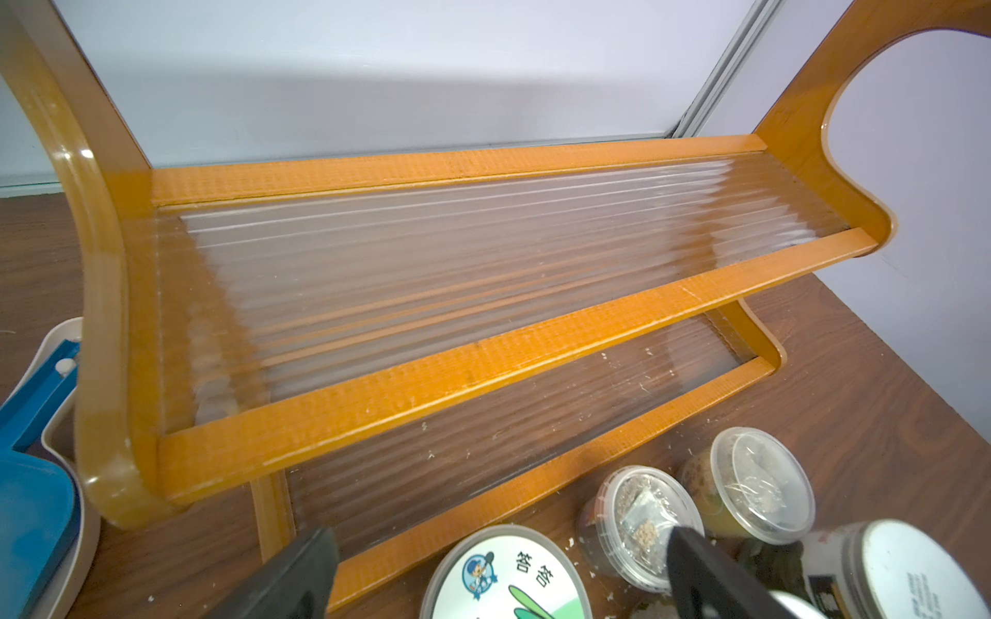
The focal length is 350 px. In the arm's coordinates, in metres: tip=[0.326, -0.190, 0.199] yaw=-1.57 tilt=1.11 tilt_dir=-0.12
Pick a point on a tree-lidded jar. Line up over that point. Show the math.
Tree-lidded jar: pixel (505, 585)
Spot straight below the gripper: (451, 556)
Offset right in the picture ≈ 0.026 m
Offset up in the picture ≈ -0.011 m
Picture right, in the arm's axes = (cos(yaw), sin(yaw)) = (cos(-1.57), sin(-1.57)) = (0.001, -1.000)
Picture up, in the arm's axes = (-sin(yaw), cos(yaw)) = (1.000, 0.001)
Move = offset right × picture right + offset up × picture up = 0.026 × (0.001, -1.000) + (-0.011) × (1.000, 0.001) = (-0.011, -0.026) m
Target = tip + move = (0.326, -0.190) + (-0.011, -0.026) = (0.315, -0.216) m
Distance to move = √((-0.011)² + (-0.026)²) = 0.028 m
Lined up before moving (within 0.02 m)? 0.028 ≥ 0.02, so no
